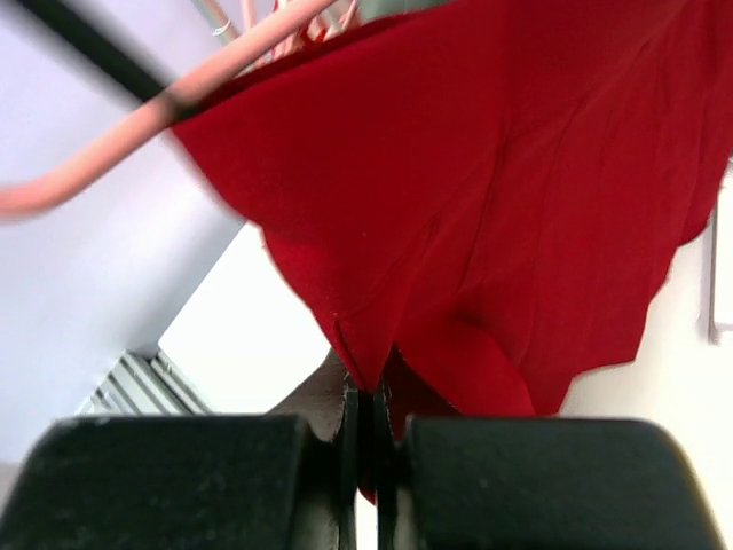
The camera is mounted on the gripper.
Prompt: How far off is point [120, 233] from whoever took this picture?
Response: 62.0 cm

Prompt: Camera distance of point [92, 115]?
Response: 53.6 cm

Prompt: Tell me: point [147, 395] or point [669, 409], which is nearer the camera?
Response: Point [669, 409]

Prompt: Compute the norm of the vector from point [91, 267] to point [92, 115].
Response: 20.1 cm

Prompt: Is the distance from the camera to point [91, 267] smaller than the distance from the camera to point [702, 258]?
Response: No

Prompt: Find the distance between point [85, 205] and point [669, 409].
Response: 68.9 cm

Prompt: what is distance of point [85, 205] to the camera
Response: 57.1 cm

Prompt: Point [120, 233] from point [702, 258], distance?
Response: 69.9 cm

